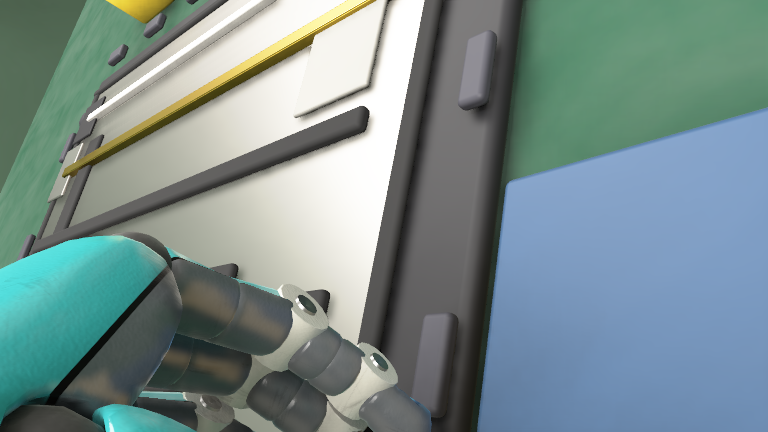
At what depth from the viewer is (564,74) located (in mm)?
193

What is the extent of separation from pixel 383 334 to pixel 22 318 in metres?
0.136

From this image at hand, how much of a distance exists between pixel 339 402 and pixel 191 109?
289 mm

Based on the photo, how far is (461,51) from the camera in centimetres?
21.8

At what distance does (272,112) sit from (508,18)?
0.124m

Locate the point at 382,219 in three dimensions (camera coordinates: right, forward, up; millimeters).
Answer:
(0, 204, -1)

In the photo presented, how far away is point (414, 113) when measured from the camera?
0.215 m

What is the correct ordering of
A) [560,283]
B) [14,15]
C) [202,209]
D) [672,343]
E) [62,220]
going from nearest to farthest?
1. [672,343]
2. [560,283]
3. [202,209]
4. [62,220]
5. [14,15]

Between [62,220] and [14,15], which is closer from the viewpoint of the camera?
[62,220]

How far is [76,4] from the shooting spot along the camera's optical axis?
161.8cm

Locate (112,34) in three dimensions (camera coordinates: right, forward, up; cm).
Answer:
(-26.7, 65.4, 17.9)

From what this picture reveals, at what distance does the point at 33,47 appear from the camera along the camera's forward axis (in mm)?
1530

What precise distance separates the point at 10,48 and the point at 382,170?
1571mm

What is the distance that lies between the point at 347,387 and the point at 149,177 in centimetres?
29.8

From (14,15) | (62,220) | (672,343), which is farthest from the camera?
(14,15)

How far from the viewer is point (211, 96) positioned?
351 mm

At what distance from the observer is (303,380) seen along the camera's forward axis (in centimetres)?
11.7

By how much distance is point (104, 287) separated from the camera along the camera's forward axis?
71 mm

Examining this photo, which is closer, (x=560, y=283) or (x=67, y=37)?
(x=560, y=283)

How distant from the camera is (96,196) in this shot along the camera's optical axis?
1.421ft

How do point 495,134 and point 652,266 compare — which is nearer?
point 652,266

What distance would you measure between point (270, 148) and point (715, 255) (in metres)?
0.195

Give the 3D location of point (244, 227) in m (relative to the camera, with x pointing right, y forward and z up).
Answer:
(-0.057, 0.270, -0.005)
